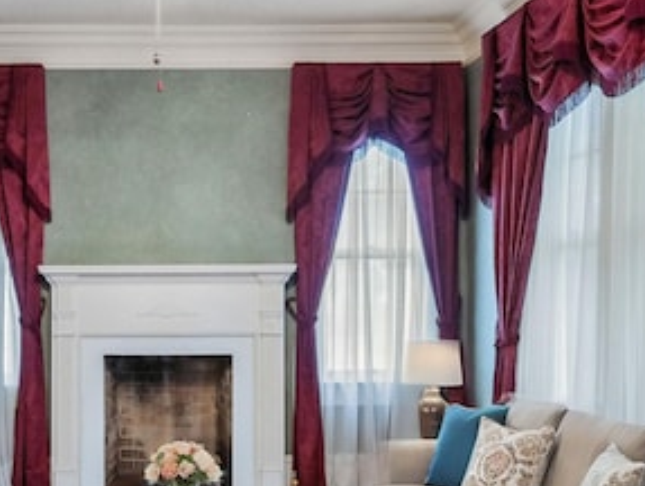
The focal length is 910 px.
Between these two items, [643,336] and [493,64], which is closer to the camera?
[643,336]

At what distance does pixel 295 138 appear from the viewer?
6279 millimetres

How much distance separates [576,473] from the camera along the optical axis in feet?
11.8

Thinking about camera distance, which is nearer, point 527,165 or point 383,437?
point 527,165

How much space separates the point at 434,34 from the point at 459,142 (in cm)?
76

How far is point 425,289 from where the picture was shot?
20.9 ft

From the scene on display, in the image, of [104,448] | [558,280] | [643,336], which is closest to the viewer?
[643,336]

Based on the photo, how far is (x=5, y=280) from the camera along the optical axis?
610 centimetres

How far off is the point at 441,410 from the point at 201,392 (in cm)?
190

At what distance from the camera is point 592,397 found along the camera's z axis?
452cm

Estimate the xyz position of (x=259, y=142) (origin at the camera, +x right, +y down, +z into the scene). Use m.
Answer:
(-0.45, -0.69, 6.37)

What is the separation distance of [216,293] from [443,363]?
1744 mm

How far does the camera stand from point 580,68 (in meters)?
4.66

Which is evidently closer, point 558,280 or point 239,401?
point 558,280

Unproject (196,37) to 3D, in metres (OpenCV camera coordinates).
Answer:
(-0.86, -1.39, 6.25)

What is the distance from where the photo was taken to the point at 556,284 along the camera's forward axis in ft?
16.4

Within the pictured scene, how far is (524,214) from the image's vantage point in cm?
523

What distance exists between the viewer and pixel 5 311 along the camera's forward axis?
6070mm

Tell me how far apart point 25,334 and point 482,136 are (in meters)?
3.27

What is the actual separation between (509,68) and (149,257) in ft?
8.76

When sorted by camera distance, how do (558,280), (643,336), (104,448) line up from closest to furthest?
(643,336)
(558,280)
(104,448)

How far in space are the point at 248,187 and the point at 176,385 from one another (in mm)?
1501

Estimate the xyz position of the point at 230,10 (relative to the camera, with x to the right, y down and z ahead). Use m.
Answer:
(-0.59, -1.47, 5.86)
